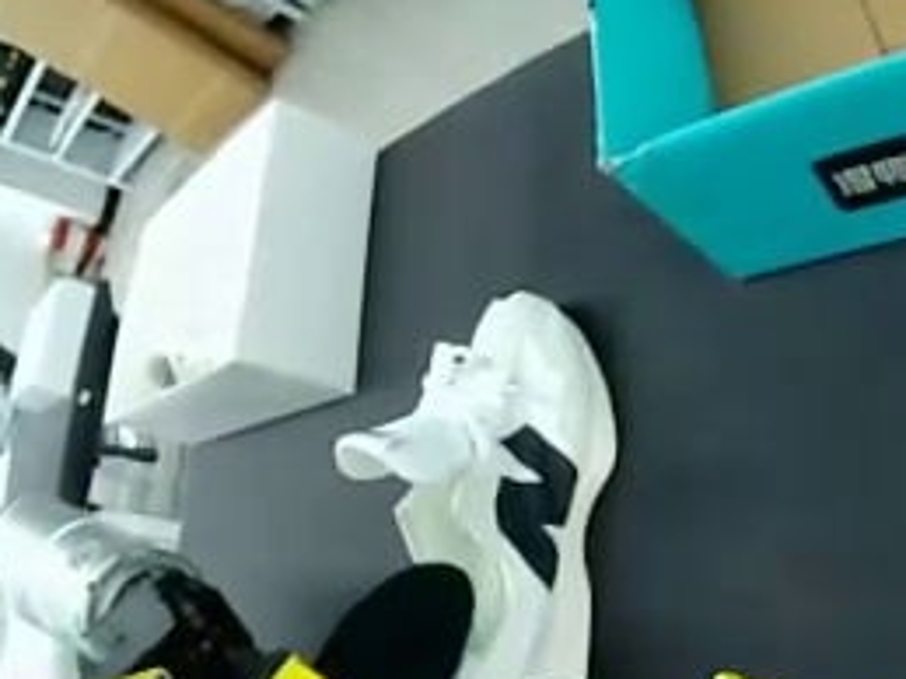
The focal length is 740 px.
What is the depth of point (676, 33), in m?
0.465
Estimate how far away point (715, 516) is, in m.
0.435
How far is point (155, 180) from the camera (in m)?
4.278
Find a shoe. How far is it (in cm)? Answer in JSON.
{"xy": [505, 449], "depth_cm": 47.1}
